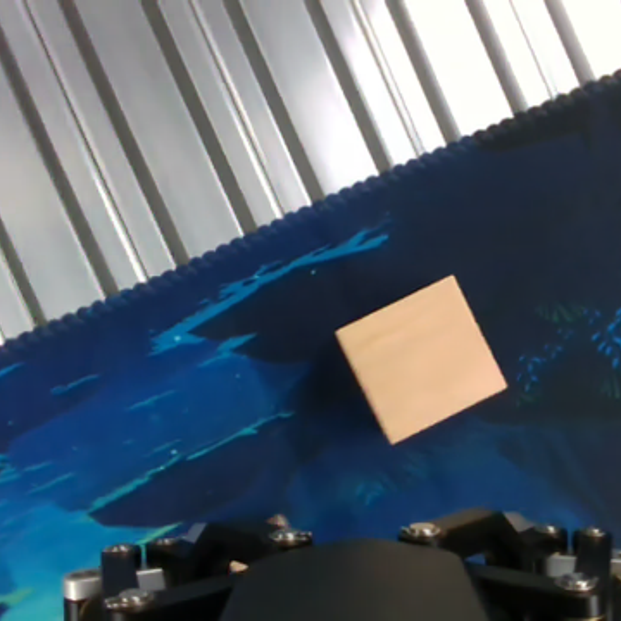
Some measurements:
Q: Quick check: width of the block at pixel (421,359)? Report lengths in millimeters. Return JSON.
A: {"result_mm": 62}
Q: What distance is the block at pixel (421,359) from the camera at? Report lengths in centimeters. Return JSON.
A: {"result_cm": 36.1}
